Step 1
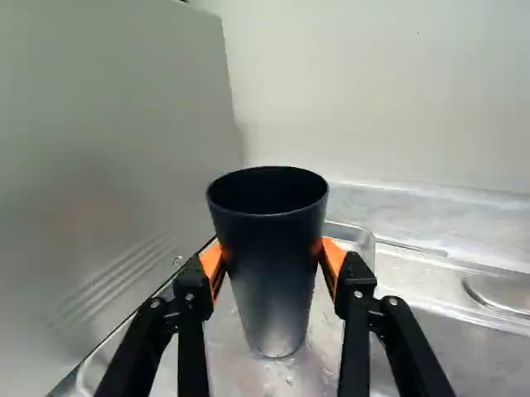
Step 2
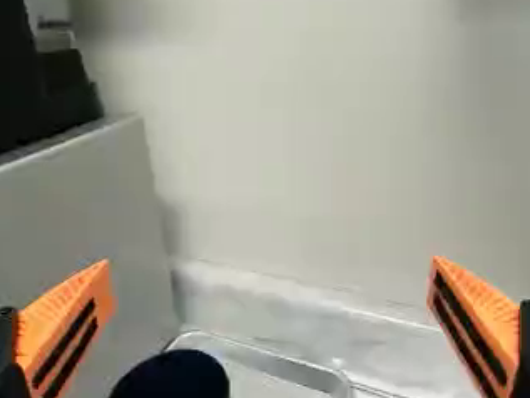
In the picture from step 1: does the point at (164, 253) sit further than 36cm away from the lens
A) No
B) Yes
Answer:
A)
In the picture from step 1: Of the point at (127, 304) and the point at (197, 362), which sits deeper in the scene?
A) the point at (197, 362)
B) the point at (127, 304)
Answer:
B)
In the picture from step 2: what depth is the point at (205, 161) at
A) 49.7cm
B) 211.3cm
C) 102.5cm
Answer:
A)
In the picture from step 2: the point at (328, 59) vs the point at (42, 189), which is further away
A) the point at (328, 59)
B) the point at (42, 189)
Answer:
A)
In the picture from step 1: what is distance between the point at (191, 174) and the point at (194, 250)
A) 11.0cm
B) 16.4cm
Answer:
A)
